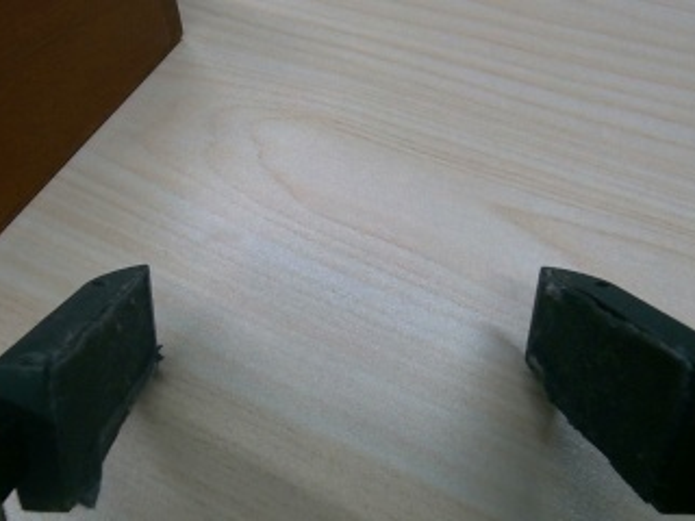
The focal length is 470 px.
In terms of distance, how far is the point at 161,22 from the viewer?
0.452 ft

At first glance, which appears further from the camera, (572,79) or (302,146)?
(572,79)

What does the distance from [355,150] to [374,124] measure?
1.2 cm

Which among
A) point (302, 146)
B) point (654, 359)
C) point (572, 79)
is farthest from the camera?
point (572, 79)

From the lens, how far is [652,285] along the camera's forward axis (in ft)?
0.384

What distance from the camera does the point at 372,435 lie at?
0.312 ft

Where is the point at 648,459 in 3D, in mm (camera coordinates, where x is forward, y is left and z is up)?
(67, -40, -26)

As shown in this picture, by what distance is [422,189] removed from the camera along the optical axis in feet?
0.416

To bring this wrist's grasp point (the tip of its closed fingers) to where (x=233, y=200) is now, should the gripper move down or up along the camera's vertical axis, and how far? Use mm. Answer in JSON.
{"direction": "up", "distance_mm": 22}

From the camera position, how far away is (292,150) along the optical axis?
0.131m

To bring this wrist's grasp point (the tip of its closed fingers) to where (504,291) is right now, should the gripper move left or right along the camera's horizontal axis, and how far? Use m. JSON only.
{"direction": "right", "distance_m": 0.039}

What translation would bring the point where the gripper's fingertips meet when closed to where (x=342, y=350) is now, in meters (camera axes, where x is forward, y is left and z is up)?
(-0.009, -0.001, -0.013)

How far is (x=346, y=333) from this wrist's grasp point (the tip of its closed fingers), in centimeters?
1.2

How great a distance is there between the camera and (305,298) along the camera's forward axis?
0.109m

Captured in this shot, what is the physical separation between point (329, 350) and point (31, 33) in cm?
9.7

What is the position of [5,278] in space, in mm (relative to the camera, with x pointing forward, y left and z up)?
(105, 82, -4)

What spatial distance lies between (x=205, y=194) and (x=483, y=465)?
0.294 ft

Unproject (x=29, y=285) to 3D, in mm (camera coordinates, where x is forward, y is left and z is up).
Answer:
(105, 75, -6)

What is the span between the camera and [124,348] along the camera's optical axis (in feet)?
0.236

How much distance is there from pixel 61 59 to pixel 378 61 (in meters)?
0.091

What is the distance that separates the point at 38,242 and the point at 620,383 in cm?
12.4

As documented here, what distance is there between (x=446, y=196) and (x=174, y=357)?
0.078m

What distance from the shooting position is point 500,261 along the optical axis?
0.118 metres

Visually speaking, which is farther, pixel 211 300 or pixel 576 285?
pixel 211 300

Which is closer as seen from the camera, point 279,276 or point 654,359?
point 654,359

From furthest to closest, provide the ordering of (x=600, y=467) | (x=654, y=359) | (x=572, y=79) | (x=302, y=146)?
(x=572, y=79), (x=302, y=146), (x=600, y=467), (x=654, y=359)

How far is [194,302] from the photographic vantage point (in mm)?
106
